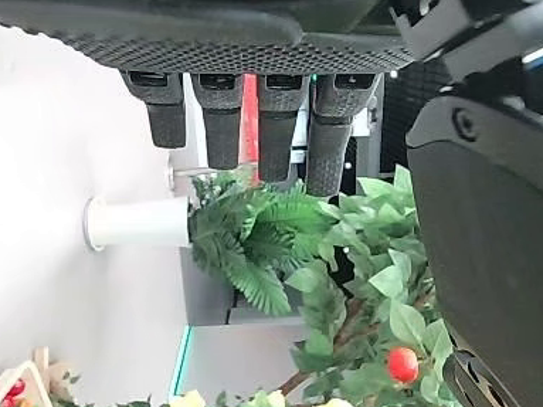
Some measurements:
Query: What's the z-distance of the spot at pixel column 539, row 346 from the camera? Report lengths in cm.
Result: Around 7.3 cm
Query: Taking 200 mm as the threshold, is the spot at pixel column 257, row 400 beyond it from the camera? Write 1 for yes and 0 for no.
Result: 1
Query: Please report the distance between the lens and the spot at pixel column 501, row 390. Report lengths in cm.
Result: Around 8.7 cm
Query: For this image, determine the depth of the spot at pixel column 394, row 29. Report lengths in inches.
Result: Around 2.7 in
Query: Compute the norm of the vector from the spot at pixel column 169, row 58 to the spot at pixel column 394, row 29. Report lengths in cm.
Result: Around 4.3 cm
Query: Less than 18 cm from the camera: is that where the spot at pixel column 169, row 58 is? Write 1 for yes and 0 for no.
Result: 1
